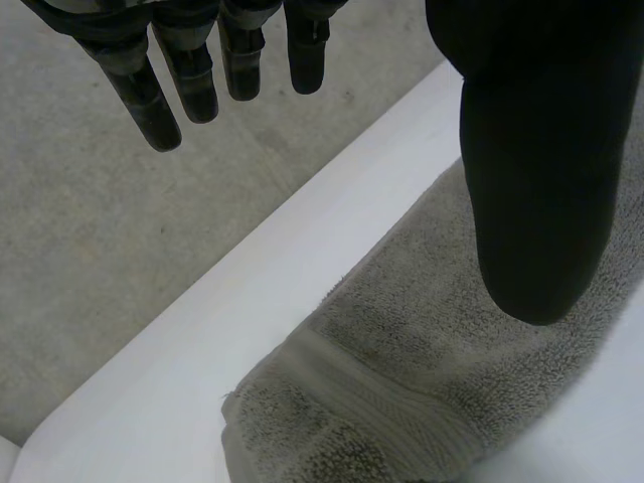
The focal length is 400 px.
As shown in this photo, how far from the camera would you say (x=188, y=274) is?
661 millimetres

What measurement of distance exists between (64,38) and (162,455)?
551 mm

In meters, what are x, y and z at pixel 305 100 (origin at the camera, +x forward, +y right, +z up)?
(0.716, -0.032, 0.263)

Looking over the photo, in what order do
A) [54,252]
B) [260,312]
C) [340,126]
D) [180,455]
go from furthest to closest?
[340,126], [54,252], [260,312], [180,455]

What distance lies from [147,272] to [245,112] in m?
0.310

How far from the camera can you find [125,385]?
50.5 centimetres

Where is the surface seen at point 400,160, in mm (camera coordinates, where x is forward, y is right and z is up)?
(533, 105, 114)

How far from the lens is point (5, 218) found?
0.537 m

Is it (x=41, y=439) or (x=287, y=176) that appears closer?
(x=41, y=439)

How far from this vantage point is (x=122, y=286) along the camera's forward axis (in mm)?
617

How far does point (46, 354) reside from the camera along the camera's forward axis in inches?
22.93

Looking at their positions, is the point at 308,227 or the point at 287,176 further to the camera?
the point at 287,176

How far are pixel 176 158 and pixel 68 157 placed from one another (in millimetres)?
147

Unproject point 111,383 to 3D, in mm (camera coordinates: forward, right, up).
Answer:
(540, -292, -192)

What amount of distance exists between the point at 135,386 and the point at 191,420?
0.172 metres

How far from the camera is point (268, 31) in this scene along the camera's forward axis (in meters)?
0.669

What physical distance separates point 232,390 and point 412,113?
1.774ft

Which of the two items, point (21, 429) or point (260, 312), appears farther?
point (21, 429)

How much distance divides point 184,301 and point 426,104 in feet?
1.692

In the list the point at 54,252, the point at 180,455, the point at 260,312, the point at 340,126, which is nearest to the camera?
the point at 180,455

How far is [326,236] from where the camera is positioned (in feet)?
1.589

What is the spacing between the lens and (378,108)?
0.791 metres

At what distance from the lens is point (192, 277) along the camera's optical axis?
0.664 meters
